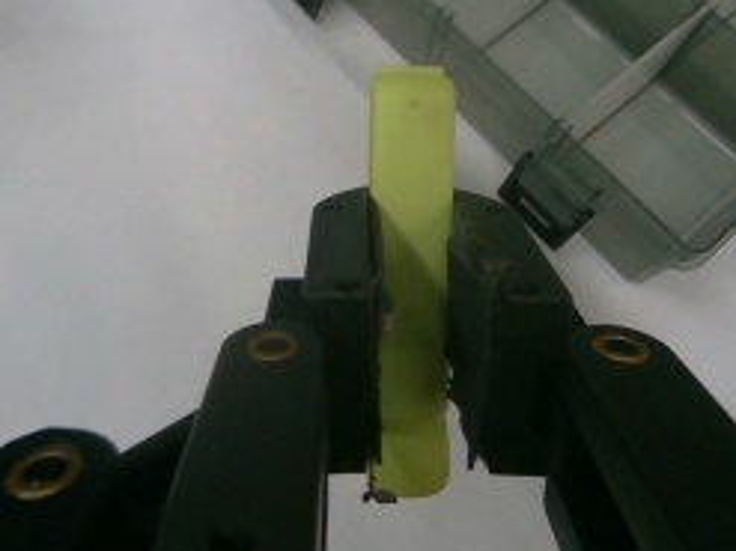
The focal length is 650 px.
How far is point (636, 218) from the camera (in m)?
0.172
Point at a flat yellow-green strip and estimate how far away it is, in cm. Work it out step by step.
Pixel: (409, 224)
Opposite edges: (412, 67), (412, 495)
Size in the image = 495 - 67 = 428 px
Physical size ≈ 6.3 cm
Depth = focal length · physical size / size in the image = 650 · 6.3 / 428 = 9.6 cm
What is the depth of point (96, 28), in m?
0.241
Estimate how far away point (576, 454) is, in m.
0.070
